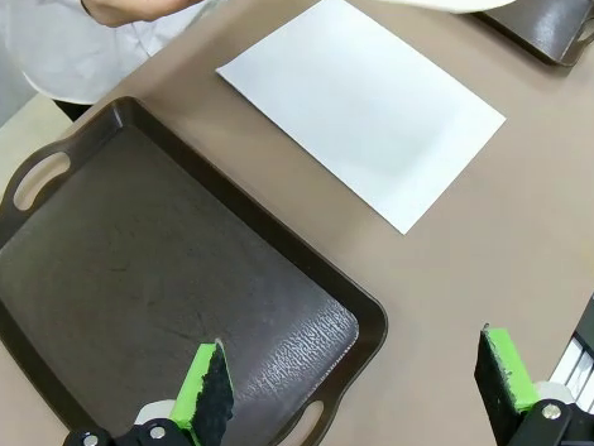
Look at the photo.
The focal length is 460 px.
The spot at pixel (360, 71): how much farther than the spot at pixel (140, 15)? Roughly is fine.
0.19 m

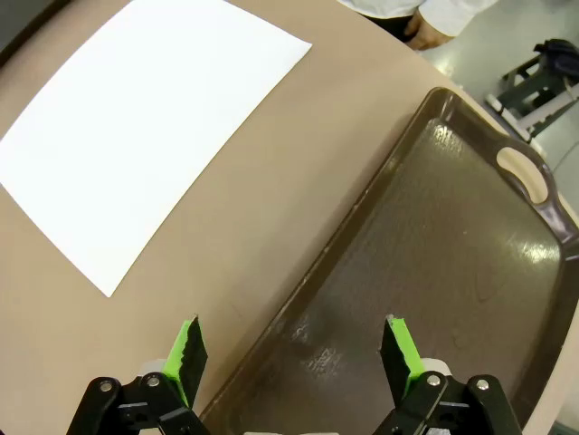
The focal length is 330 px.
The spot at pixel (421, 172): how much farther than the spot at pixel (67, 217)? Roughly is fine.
0.05 m

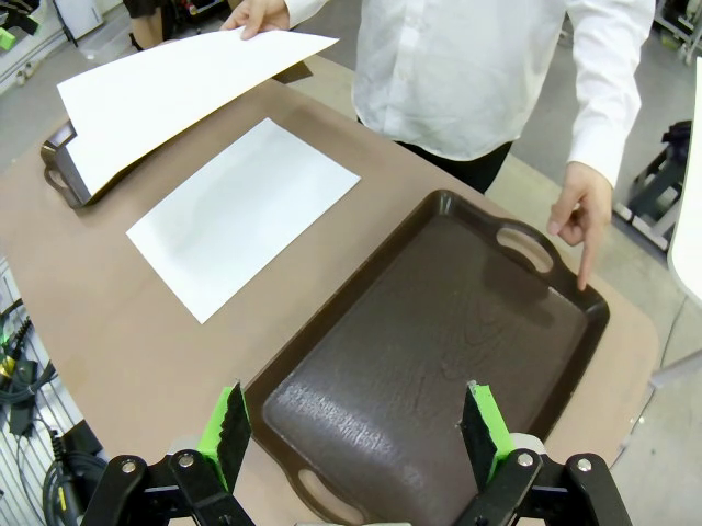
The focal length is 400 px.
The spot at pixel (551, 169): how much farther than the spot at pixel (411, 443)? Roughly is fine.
1.35 m

